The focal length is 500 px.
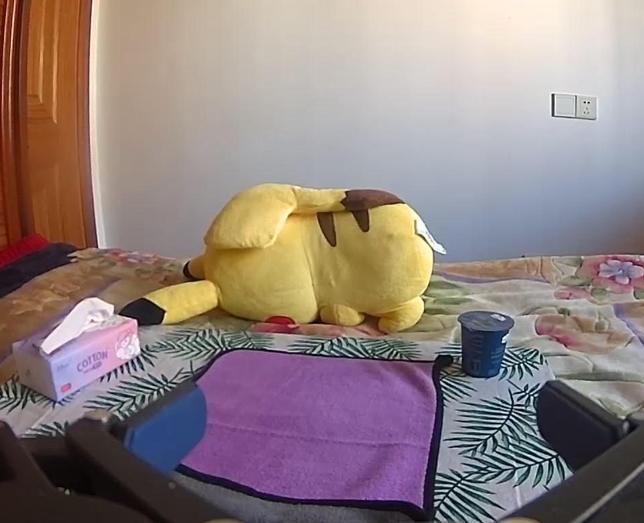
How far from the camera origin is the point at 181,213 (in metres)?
1.948

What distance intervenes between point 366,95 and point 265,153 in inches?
16.66

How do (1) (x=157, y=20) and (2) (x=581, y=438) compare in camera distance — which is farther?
(1) (x=157, y=20)

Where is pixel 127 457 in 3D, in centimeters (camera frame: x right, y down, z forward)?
(-3.3, 3.2, 7.5)

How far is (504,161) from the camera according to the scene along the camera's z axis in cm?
163.1

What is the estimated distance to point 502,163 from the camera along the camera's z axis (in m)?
1.634

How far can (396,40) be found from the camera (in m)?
1.612

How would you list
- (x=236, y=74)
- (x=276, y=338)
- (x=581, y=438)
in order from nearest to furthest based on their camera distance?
(x=581, y=438), (x=276, y=338), (x=236, y=74)

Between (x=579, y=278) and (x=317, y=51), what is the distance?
4.002ft

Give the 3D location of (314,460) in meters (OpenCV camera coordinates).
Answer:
(-0.009, 0.173, 0.412)

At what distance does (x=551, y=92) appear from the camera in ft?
5.036

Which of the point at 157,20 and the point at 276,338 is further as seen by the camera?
the point at 157,20

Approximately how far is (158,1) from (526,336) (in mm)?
1843

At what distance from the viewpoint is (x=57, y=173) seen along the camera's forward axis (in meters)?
1.739

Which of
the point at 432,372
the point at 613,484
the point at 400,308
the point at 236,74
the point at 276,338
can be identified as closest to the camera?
the point at 613,484

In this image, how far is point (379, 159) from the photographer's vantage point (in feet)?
5.668

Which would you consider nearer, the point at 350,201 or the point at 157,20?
the point at 350,201

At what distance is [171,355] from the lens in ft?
2.057

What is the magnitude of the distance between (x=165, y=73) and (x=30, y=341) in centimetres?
156.0

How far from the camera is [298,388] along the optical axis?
0.543m

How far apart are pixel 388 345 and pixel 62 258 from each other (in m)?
0.776

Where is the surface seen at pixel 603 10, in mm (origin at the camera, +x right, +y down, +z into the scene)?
(975, -908, 1411)

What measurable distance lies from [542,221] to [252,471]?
1538mm
